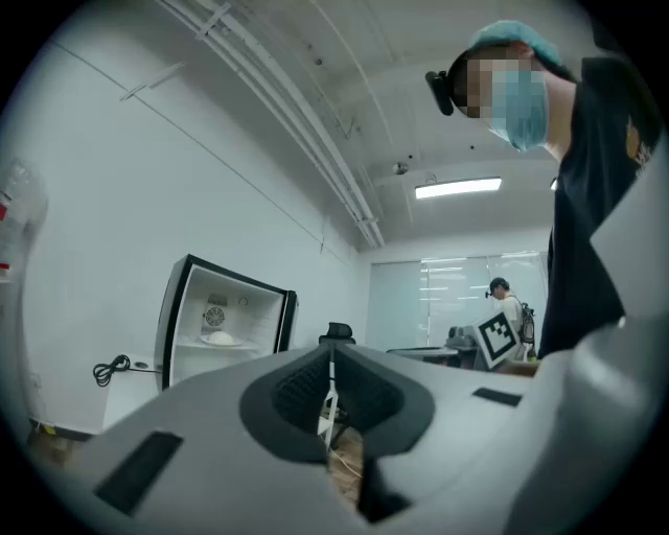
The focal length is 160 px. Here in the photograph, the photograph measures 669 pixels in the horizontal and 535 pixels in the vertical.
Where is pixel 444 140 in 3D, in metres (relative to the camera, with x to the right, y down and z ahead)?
(1.715, -1.964, 1.751)

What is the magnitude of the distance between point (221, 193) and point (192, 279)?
0.848 m

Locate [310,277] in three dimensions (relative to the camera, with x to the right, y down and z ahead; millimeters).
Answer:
(-280, 127, 1909)

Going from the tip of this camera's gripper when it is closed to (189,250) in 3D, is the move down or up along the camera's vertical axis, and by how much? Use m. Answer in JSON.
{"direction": "up", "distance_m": 0.162}

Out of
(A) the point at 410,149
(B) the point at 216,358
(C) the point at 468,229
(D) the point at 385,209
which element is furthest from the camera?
(D) the point at 385,209

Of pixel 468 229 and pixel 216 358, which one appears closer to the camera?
pixel 216 358

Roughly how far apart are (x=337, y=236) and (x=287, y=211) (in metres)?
1.080

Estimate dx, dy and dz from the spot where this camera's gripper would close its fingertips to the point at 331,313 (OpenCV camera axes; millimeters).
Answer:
(-37, 630, 2127)

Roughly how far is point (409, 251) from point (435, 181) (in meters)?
1.378

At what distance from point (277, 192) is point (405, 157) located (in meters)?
2.279

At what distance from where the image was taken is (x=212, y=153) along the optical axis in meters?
0.900

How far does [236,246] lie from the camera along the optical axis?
111.9cm

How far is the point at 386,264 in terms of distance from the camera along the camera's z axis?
3.028 meters

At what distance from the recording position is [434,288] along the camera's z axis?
2.473m

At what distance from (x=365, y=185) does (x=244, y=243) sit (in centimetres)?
212.7

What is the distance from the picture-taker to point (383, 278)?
2964 millimetres

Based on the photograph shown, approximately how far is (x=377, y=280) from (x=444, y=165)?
2424mm

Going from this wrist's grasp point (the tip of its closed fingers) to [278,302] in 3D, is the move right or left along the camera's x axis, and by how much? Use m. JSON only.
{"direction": "left", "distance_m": 0.244}

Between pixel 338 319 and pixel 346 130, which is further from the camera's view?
pixel 338 319

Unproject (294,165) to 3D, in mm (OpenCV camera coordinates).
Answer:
(-497, -1275, 1754)

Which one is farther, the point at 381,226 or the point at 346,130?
the point at 381,226

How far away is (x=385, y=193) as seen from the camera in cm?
293.6

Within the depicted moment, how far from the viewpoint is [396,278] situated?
9.349 ft

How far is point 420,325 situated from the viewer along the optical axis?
7.780 feet

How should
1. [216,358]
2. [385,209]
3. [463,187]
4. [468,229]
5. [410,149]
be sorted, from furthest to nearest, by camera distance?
[385,209]
[468,229]
[410,149]
[463,187]
[216,358]

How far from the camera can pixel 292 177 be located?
1.721 meters

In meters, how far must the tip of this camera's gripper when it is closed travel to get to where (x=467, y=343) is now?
0.192
